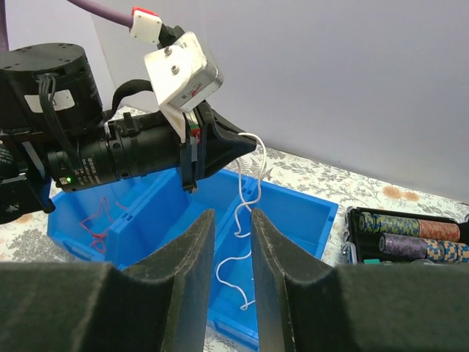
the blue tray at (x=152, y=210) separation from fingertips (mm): 389
